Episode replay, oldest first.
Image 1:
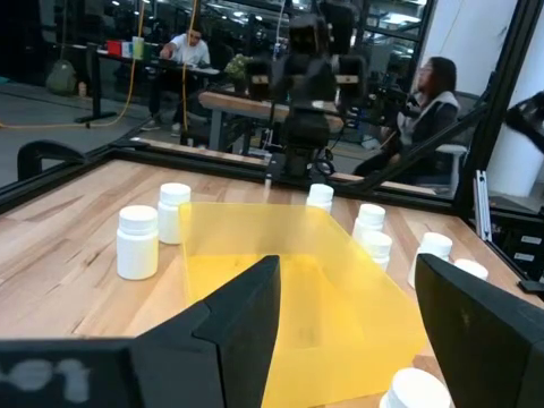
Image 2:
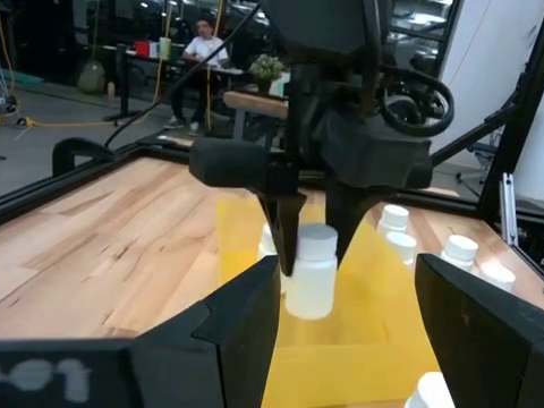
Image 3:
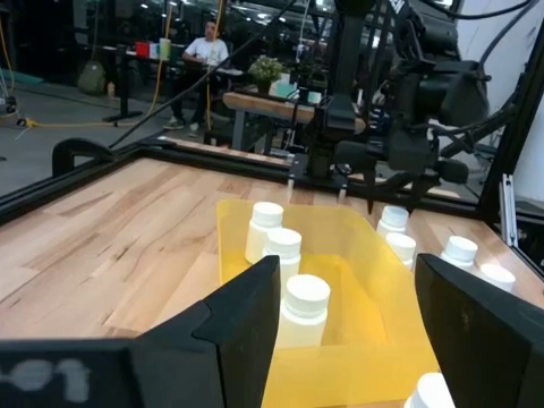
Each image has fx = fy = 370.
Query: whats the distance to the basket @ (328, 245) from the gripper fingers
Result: About 15 in.
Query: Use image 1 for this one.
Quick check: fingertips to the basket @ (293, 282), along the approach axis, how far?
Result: Close to 11 in.
